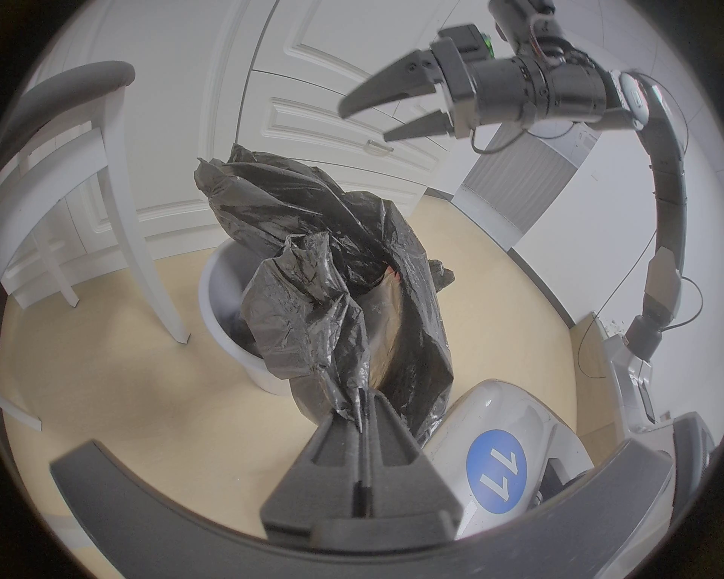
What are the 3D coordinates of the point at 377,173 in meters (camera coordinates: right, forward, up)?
(0.057, 0.609, 0.396)

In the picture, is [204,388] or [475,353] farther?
[475,353]

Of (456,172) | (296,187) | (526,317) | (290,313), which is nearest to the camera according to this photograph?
(290,313)

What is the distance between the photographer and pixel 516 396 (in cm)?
21.4

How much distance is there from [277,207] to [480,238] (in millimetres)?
2095

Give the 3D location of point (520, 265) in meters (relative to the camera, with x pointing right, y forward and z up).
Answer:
(1.806, 1.828, 0.279)

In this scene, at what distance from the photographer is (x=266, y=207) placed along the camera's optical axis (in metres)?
0.13

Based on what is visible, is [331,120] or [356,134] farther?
[356,134]

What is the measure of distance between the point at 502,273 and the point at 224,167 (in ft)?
5.74

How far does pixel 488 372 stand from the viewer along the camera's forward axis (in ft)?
1.92

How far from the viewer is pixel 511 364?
668 mm

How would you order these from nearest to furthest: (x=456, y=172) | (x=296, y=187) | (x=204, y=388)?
(x=296, y=187)
(x=204, y=388)
(x=456, y=172)

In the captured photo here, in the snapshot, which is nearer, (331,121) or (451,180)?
(331,121)

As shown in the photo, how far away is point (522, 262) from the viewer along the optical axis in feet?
5.93

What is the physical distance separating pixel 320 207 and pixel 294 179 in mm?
29

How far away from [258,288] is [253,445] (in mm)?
324

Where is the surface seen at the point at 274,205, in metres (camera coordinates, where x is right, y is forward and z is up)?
(-0.061, 0.126, 0.060)

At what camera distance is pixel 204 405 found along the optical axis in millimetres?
256

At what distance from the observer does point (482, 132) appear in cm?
146.1

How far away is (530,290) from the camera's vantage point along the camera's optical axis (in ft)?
4.79

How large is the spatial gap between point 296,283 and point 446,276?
20.62 inches

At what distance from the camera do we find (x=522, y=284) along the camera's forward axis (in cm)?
143.8

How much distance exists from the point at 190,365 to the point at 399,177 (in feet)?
2.77
